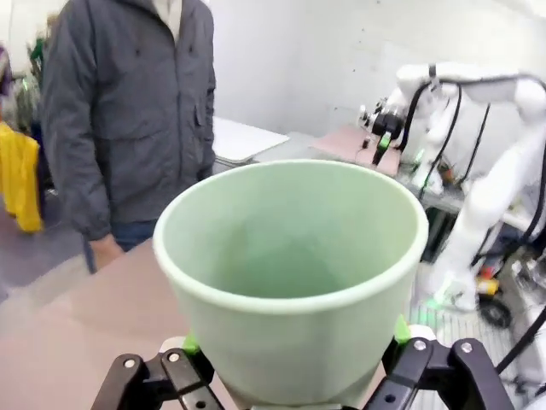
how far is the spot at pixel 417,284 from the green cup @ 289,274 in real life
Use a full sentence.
The spot at pixel 417,284 lies at a distance from the green cup @ 289,274 of about 0.933 m.

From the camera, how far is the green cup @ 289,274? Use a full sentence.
The photo places the green cup @ 289,274 at a depth of 0.140 m.

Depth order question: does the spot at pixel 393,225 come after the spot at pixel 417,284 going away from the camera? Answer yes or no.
No.

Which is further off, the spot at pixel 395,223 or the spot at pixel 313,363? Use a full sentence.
Between the spot at pixel 395,223 and the spot at pixel 313,363, the more distant from the lens is the spot at pixel 395,223.

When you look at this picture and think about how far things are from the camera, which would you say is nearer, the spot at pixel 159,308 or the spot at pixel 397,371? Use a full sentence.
Of the spot at pixel 159,308 and the spot at pixel 397,371, the shallower in depth is the spot at pixel 397,371.

